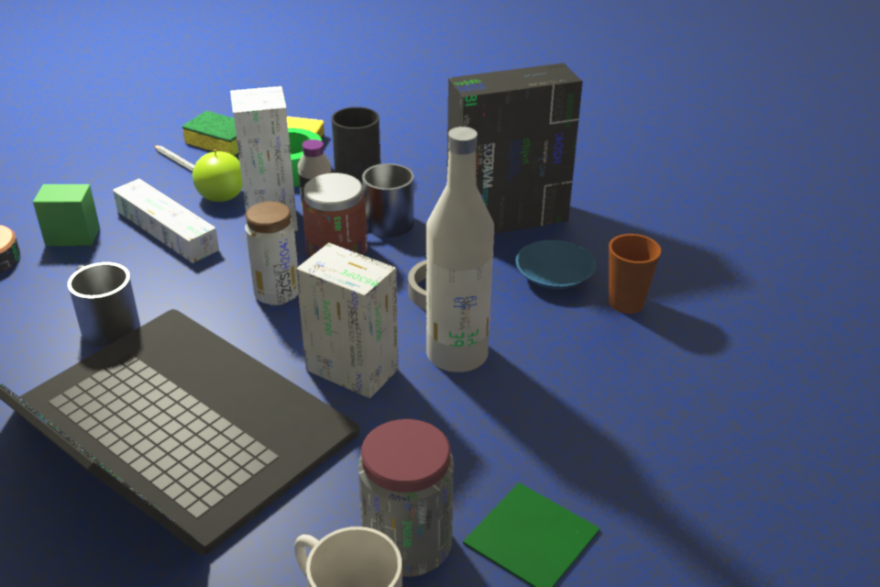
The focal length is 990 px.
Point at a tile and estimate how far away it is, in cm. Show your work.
Location: (532, 537)
Edge pixels: (491, 511), (573, 561)
Size in the image = √((573 - 491)² + (561 - 511)²) = 96 px
Real size ≈ 9.8 cm
Depth = focal length × real size / size in the image = 990 × 9.8 / 96 = 101.1 cm
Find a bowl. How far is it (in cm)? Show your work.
Location: (555, 264)
Edge pixels: (516, 264), (595, 264)
Size in the image = 595 - 516 = 79 px
Real size ≈ 10.7 cm
Depth = focal length × real size / size in the image = 990 × 10.7 / 79 = 134.1 cm
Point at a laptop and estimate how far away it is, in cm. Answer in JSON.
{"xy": [186, 426], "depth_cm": 109.6}
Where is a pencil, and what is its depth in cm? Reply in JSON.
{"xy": [175, 158], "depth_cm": 158.8}
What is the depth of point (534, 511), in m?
1.01
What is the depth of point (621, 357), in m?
1.22
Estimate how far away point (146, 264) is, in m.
1.37
